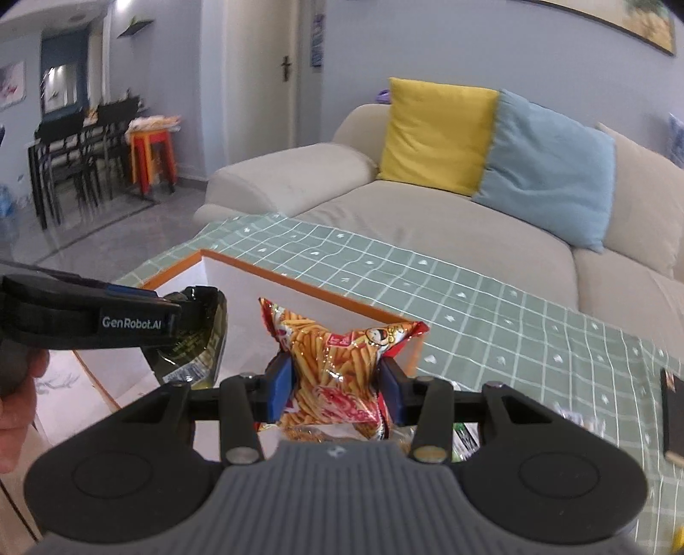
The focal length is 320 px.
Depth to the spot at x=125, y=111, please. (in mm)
2000 mm.

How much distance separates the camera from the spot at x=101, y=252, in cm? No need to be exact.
146 cm.

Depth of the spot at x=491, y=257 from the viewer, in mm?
642 mm.

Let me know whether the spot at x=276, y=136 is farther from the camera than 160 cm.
Yep.

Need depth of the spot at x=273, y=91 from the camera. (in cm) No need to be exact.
240 cm.

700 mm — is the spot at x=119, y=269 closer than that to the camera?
Nope.

